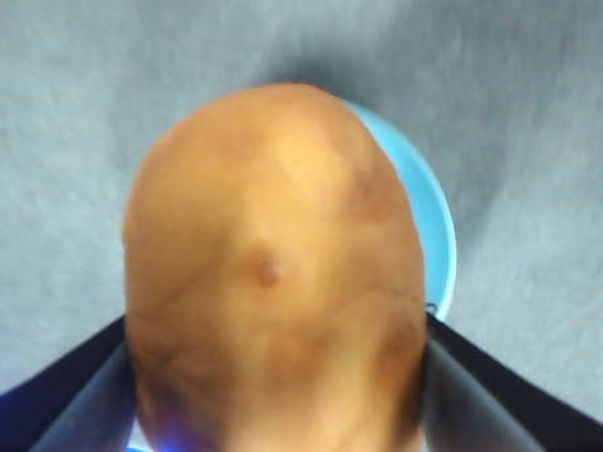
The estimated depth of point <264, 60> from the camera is 10.6 inches.
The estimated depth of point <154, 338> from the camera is 4.0 inches.
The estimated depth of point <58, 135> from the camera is 11.2 inches.
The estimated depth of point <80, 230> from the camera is 11.5 inches.
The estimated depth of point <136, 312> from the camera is 4.1 inches.
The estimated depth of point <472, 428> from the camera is 4.0 inches.
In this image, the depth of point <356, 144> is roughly 4.1 inches.
